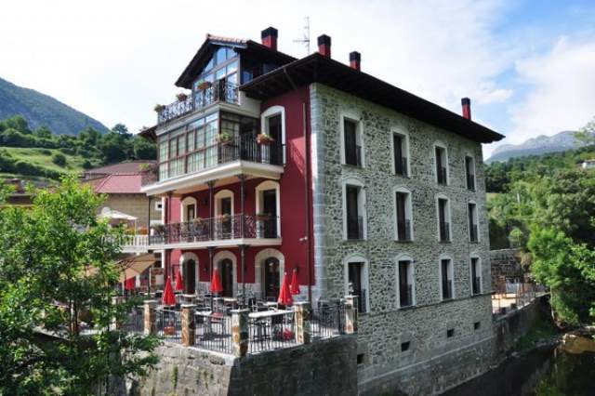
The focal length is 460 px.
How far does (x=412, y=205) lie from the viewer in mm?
19078

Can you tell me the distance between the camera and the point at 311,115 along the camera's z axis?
51.0ft

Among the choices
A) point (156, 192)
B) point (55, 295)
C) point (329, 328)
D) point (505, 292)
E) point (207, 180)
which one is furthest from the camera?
point (505, 292)

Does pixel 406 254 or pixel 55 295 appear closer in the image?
pixel 55 295

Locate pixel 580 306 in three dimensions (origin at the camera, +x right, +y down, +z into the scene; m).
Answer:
(17.23, 6.59, 28.14)

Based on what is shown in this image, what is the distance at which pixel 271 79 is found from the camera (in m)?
16.0

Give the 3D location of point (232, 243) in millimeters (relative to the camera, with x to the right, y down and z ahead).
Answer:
(-2170, 1514, 15523)

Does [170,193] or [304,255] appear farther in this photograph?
[170,193]

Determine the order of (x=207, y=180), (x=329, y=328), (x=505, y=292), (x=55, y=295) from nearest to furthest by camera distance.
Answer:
(x=55, y=295), (x=329, y=328), (x=207, y=180), (x=505, y=292)

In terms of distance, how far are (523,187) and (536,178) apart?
130 inches

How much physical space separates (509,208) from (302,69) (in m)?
40.0

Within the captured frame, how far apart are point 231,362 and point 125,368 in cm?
251

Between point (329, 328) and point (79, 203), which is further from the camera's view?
point (329, 328)

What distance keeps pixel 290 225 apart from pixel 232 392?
6.60 m

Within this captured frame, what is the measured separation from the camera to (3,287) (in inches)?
326

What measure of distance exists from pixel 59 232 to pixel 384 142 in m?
12.6

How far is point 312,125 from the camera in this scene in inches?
608

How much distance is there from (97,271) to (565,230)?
33376 millimetres

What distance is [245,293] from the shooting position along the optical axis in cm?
1728

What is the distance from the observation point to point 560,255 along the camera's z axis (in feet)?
92.1

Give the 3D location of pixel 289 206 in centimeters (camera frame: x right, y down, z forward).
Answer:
(-27, 31, 1598)

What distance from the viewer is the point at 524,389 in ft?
68.8

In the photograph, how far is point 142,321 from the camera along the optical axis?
14.4 metres
